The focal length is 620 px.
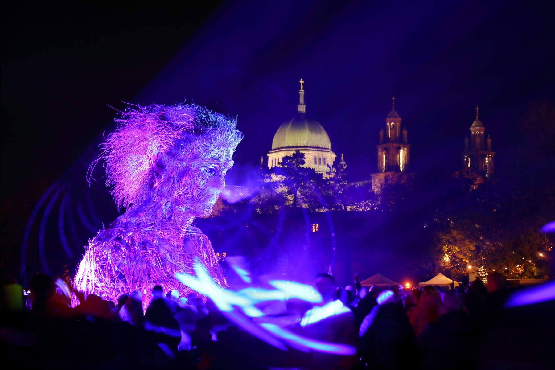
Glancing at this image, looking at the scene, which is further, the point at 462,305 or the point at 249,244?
the point at 249,244

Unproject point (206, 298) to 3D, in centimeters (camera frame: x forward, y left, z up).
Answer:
(996, 115, -182)

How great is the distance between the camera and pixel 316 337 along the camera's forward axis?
18.1 feet

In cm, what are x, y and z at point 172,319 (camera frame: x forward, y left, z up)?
(707, 120, -153)

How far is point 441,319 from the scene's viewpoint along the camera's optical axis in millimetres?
5316

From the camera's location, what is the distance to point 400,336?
5.87 metres

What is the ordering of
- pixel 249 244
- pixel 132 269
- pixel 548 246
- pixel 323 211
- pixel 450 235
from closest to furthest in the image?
pixel 132 269 → pixel 548 246 → pixel 450 235 → pixel 249 244 → pixel 323 211

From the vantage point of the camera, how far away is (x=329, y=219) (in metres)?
57.8

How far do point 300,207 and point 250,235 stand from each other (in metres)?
8.59

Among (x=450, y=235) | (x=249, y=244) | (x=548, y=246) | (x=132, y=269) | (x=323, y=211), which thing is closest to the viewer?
(x=132, y=269)

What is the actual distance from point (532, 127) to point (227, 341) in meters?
31.5

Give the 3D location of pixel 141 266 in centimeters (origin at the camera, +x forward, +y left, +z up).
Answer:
(985, 217, -130)

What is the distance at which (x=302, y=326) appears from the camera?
5801mm

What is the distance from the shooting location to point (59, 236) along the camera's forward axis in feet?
91.1

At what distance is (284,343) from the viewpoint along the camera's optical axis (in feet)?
21.8

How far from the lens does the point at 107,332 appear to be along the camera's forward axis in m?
5.20

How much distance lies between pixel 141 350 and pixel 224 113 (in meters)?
5.55

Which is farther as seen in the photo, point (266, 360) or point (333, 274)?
point (333, 274)

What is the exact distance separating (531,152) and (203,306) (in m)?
29.5

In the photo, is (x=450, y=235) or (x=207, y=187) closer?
(x=207, y=187)

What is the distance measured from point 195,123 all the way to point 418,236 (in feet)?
126

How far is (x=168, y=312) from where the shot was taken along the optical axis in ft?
23.1

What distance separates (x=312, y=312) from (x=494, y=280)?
8.73 feet
